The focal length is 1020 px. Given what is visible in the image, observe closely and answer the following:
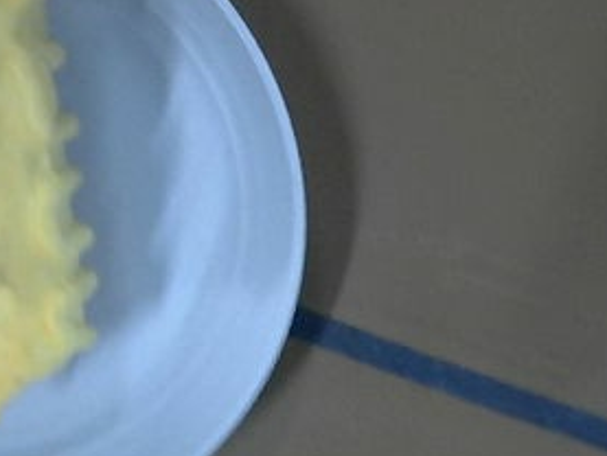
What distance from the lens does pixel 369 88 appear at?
29.9cm

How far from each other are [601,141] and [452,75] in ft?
0.162

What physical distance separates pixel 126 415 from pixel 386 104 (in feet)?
0.395

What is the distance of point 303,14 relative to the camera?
0.296 metres

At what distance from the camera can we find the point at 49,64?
0.255 meters

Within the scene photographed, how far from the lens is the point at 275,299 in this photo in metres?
0.293

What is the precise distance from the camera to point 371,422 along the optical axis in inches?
12.52

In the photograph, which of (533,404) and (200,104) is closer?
(200,104)

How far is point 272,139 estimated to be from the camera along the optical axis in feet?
0.940

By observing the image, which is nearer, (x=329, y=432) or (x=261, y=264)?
(x=261, y=264)

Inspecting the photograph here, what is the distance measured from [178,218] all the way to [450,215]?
0.264 feet

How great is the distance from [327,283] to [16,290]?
92 mm

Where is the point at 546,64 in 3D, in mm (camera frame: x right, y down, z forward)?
(72, -48, 297)

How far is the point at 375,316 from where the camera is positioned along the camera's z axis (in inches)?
12.28

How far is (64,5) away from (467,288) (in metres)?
0.143

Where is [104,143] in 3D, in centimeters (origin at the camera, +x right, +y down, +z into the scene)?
(-5.7, -2.4, 29.9)

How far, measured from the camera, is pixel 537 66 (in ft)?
0.974

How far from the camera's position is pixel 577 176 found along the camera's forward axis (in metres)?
0.302

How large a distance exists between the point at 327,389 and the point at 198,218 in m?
0.067

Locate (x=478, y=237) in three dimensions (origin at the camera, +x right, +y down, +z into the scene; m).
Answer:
(0.053, 0.003, 0.306)

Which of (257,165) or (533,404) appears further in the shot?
(533,404)
